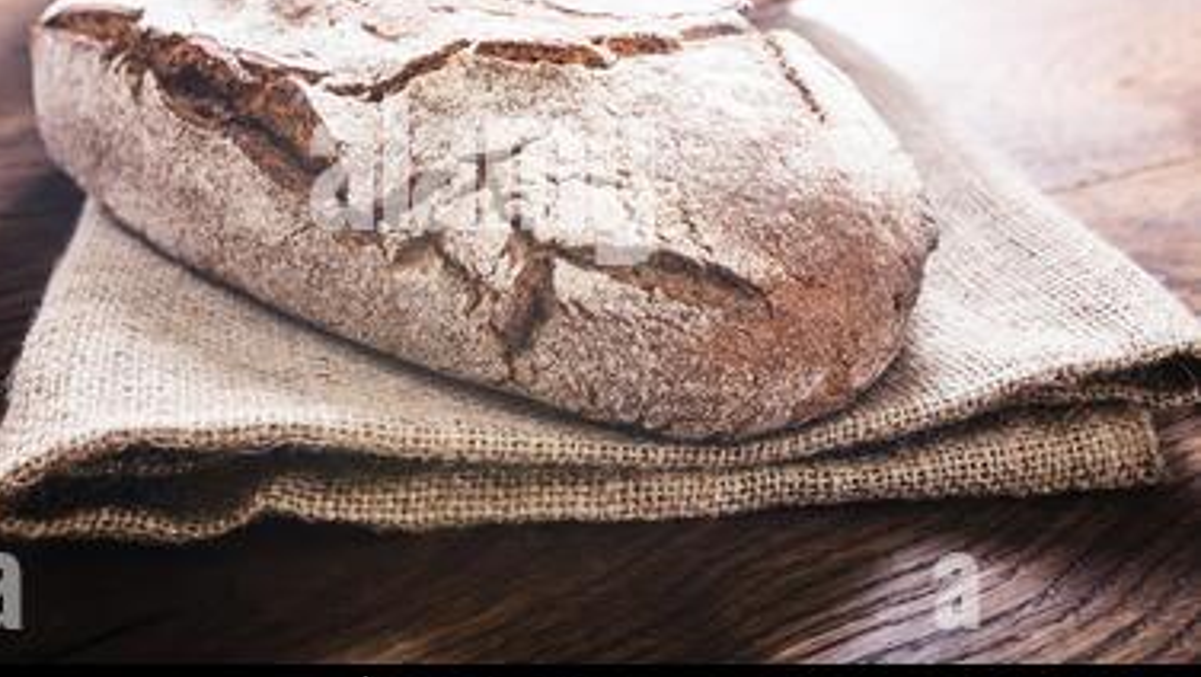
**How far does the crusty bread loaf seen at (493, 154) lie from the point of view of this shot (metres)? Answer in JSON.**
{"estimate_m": 0.61}

